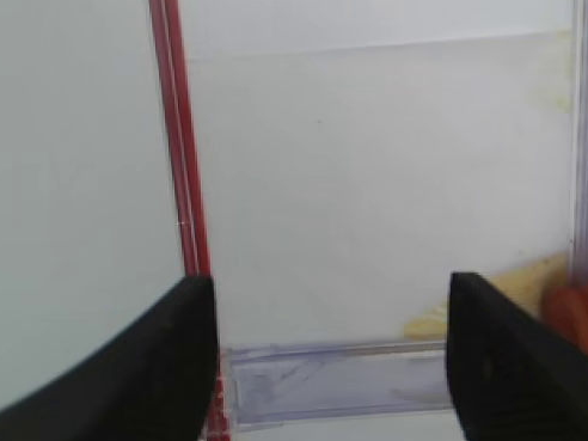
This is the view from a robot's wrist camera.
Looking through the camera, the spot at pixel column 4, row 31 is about 0.227 m away.
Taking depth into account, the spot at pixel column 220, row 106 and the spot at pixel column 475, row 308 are 0.157 m apart.
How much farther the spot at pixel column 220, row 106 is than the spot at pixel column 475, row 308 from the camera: 0.131 m.
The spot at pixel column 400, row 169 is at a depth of 0.236 m.
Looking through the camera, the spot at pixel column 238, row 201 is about 0.244 m away.
